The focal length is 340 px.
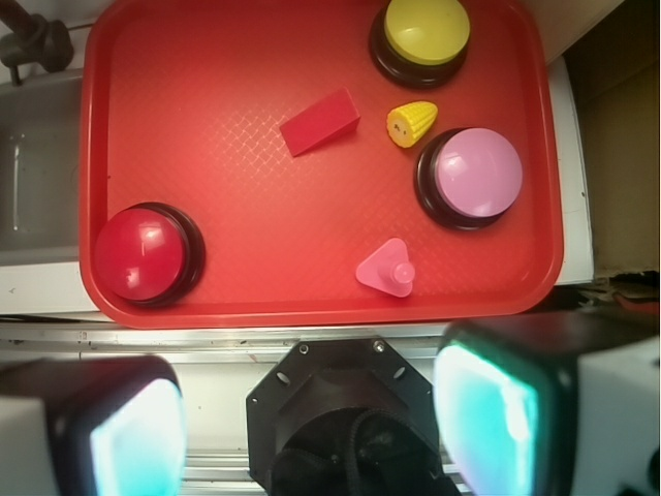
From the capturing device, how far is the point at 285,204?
0.290 metres

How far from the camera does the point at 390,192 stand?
0.960ft

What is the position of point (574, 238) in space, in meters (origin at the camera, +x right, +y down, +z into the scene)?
(0.248, -0.014, 0.309)

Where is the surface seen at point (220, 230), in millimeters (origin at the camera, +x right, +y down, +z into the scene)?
(-79, -19, 287)

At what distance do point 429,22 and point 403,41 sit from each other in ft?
0.092

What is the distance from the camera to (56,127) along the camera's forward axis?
0.971 feet

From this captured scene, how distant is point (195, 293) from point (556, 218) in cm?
31.8

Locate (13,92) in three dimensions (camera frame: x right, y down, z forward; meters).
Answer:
(-0.291, -0.156, 0.297)

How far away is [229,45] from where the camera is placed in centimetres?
29.5

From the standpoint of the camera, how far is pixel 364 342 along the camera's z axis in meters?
0.268

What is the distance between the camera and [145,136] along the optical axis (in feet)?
0.952

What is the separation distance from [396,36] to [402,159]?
9.9 centimetres

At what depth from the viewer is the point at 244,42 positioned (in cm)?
29.5

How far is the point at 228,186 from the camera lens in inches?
11.39

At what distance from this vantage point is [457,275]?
0.959 ft

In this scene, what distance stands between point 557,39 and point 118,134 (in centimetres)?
39.9

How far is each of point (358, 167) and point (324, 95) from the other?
0.233ft

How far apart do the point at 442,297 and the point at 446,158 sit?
11.5 cm
